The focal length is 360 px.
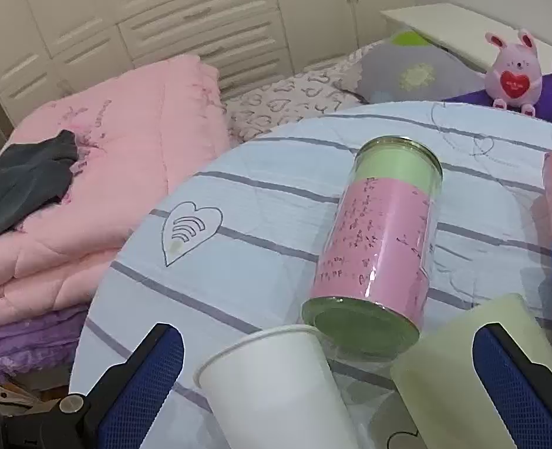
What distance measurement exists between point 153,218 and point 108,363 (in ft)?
0.48

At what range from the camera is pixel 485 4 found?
1157 mm

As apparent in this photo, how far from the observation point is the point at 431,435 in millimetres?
124

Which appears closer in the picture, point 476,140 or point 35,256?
point 476,140

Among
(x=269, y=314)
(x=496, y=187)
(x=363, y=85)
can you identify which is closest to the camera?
(x=269, y=314)

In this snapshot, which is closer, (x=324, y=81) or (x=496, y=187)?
(x=496, y=187)

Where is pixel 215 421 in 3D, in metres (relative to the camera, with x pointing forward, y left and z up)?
(0.194, 0.040, -0.118)

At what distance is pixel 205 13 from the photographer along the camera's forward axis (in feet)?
5.01

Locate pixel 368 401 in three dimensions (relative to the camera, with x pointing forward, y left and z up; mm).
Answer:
(182, -50, -100)

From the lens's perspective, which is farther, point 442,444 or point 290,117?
point 290,117

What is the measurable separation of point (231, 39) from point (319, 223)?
1.67 meters

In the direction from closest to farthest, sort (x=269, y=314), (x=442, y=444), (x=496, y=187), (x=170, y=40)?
(x=442, y=444), (x=269, y=314), (x=496, y=187), (x=170, y=40)

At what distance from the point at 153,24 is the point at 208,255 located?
1.66 meters

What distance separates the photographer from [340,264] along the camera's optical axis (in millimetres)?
180

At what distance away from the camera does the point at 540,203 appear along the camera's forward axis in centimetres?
23.6

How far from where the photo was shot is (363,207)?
20.0 cm

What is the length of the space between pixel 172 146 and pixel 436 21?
1144mm

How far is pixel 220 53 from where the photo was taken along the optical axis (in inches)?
66.47

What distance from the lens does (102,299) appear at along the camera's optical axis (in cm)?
28.5

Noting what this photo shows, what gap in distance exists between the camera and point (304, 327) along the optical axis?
166 mm

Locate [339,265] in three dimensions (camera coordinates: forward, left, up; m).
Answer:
(0.179, -0.031, -0.021)

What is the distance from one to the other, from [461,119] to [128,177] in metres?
0.65
